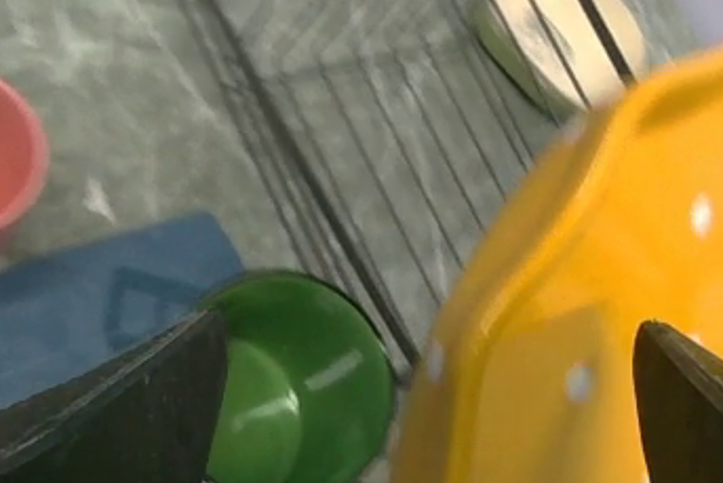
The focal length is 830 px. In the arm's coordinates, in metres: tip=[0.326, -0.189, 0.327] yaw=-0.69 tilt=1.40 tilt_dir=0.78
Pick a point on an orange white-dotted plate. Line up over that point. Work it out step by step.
Orange white-dotted plate: at (700, 205)
Spot straight below the gripper: (428, 335)
Offset right in the picture ~ 0.057 m
Offset up in the picture ~ 0.036 m
Picture right, in the arm's axes = (cos(yaw), sin(yaw)) = (cos(-0.69), sin(-0.69)) = (0.771, -0.637)
Picture up, in the arm's axes = (-sin(yaw), cos(yaw)) = (0.637, 0.771)
Move = offset right * picture right + offset up * picture up = 0.057 * (0.771, -0.637) + 0.036 * (0.637, 0.771) = (0.067, -0.009) m
New position = tip + move = (0.326, -0.189) + (0.067, -0.009) = (0.393, -0.198) m
Distance to move = sqrt(0.067**2 + (-0.009)**2) = 0.068 m
Lined up to begin with (within 0.02 m)? 0.068 >= 0.02, so no
